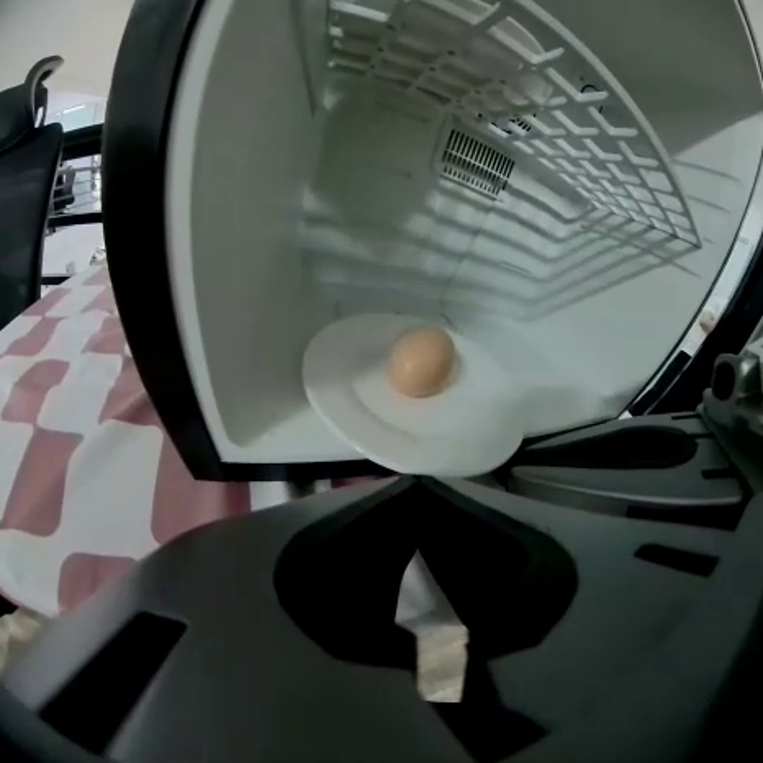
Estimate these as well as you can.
### How far is the brown egg at [418, 364] located from the plate at [441, 428]?
40 millimeters

### Looking at this photo, what's the depth of the brown egg?
142 millimeters

### Quick check: width of the brown egg?
40 millimeters

### how far away is the plate from the camera in this shot
143 millimeters

